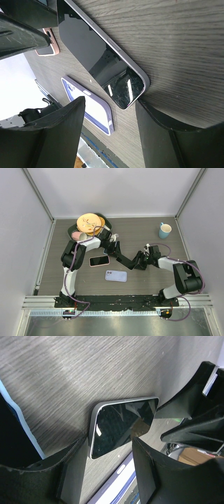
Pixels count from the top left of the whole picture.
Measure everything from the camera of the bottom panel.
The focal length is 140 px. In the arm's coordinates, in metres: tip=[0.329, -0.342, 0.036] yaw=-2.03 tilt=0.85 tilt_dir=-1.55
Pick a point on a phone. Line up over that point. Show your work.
Phone: at (122, 425)
Where the gripper would land: (102, 433)
Error right in the image ≈ 0.035 m
Error up in the image ≈ -0.005 m (measured in the arm's xy plane; from this camera angle, the point appears above the landing spot)
Image right, in the arm's axes = (cos(yaw), sin(yaw)) = (cos(-2.03), sin(-2.03)) = (-0.443, -0.896)
Image up, in the arm's axes = (-sin(yaw), cos(yaw)) = (0.896, -0.443)
Move = error right · image right + error up · image up = 0.035 · (-0.443, -0.896) + (-0.005) · (0.896, -0.443) = (-0.020, -0.029) m
Target = tip + move = (0.329, -0.342) + (-0.020, -0.029) = (0.309, -0.371) m
Distance to move = √((-0.020)² + (-0.029)²) = 0.035 m
Lined up before moving (within 0.02 m)? 0.035 ≥ 0.02, so no
